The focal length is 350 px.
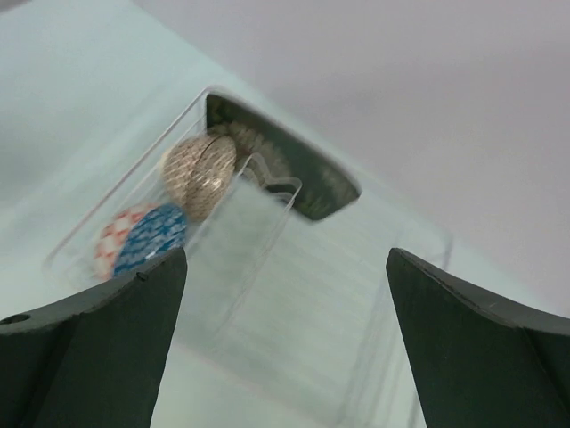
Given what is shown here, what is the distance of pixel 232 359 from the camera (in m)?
0.44

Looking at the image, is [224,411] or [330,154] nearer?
[224,411]

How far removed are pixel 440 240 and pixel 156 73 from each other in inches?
22.64

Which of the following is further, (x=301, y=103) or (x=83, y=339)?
(x=301, y=103)

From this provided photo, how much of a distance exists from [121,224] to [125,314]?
0.28 metres

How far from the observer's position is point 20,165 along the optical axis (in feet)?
1.48

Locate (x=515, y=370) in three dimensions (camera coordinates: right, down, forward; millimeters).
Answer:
(44, 31, 66)

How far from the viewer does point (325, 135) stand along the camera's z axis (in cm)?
60.5

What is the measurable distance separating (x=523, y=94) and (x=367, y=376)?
40.9 centimetres

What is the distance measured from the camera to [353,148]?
1.951ft

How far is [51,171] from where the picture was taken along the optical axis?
0.46 meters

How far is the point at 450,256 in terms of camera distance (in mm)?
627

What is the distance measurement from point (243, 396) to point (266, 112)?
1.440 feet

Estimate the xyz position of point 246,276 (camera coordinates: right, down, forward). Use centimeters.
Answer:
(-5.6, 9.2, 48.8)

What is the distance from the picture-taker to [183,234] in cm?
41.9

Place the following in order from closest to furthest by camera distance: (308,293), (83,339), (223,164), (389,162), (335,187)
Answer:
(83,339) → (335,187) → (223,164) → (308,293) → (389,162)

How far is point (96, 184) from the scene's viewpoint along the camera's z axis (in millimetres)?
472
